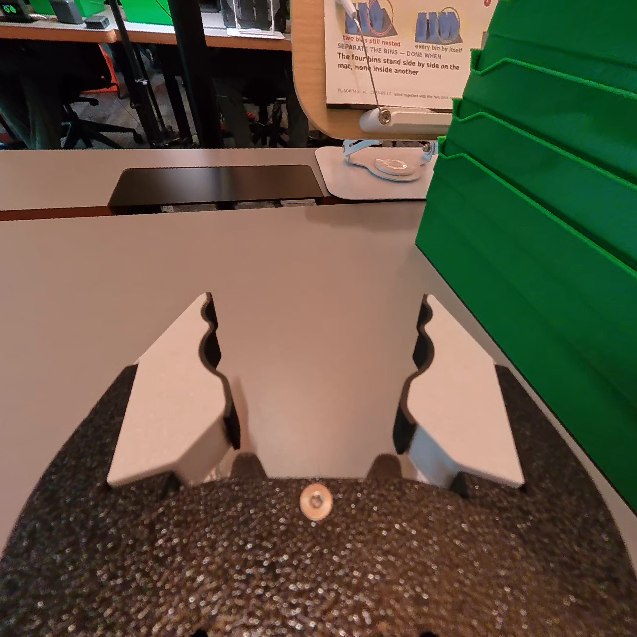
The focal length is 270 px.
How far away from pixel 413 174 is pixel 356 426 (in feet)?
1.24

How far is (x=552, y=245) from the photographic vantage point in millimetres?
163

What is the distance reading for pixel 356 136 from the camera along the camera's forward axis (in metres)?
0.26

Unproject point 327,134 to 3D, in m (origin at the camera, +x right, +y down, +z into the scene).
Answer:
(0.008, -0.176, 0.255)

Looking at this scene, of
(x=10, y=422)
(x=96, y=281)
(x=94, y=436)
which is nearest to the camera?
(x=94, y=436)

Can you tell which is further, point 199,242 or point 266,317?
point 199,242

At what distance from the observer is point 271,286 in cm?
24.7

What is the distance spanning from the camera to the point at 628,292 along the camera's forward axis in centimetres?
13.3

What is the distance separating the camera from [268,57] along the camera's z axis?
1202 mm

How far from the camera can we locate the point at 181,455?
0.06m

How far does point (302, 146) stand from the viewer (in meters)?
1.67

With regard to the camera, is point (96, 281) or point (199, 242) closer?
point (96, 281)

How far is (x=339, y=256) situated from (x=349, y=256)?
0.01 meters

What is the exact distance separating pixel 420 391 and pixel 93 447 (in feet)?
0.28

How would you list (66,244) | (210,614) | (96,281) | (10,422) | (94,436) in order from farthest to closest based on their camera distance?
(66,244)
(96,281)
(10,422)
(94,436)
(210,614)

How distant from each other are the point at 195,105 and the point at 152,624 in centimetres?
71.2

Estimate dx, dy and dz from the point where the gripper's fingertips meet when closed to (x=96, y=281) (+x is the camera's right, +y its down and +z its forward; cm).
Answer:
(-19.5, -1.8, 8.2)

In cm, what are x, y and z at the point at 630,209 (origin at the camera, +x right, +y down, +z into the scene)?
(15.1, -5.3, 12.9)

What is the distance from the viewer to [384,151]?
0.44 metres

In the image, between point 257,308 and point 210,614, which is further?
point 257,308

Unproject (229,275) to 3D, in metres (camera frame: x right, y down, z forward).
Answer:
(-0.084, -0.040, 0.251)

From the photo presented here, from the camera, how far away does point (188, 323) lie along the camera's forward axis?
0.10 metres

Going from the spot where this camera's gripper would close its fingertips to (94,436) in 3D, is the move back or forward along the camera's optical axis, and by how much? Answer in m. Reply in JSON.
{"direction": "back", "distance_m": 0.088}

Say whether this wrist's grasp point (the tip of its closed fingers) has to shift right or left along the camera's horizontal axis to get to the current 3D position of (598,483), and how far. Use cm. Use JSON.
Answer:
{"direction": "right", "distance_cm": 17.1}

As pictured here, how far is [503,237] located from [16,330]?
1.202ft

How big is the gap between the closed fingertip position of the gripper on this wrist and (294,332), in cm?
7.2

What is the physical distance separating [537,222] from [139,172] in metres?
0.44
